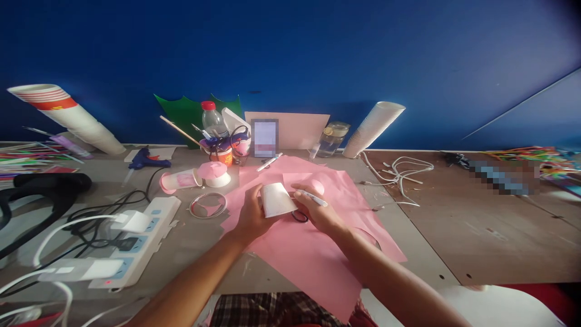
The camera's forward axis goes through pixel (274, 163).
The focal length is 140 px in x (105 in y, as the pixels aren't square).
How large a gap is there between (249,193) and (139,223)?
217mm

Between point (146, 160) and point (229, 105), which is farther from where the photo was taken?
point (146, 160)

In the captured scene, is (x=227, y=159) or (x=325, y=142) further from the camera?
(x=325, y=142)

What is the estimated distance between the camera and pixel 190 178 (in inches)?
14.33

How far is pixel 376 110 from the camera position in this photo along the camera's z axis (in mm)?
396

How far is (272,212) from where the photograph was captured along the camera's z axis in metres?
0.27

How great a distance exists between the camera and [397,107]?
0.38m

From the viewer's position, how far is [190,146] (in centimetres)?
52.0

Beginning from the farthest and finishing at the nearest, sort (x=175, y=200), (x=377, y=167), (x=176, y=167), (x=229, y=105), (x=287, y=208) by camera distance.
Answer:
(x=377, y=167)
(x=176, y=167)
(x=229, y=105)
(x=175, y=200)
(x=287, y=208)

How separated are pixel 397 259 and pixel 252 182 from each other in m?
0.39

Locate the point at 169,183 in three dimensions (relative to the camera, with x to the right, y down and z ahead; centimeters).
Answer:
(-26.2, 6.6, 36.2)

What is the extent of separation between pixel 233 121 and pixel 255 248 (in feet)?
1.42

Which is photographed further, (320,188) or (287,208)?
(320,188)

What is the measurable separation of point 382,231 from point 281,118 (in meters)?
0.48

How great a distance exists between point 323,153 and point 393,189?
255mm

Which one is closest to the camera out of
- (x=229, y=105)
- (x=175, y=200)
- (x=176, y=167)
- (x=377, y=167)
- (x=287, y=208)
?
(x=287, y=208)

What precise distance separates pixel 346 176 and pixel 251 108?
1.312 feet

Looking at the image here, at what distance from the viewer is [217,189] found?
1.328 ft

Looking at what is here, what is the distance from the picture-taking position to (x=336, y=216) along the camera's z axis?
261mm

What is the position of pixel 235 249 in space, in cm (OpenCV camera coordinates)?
(-6.8, 20.1, 25.3)

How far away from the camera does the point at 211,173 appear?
1.178 ft

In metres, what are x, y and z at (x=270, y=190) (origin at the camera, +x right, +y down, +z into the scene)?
(-0.009, 0.070, 0.285)

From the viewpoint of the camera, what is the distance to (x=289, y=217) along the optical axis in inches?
13.61
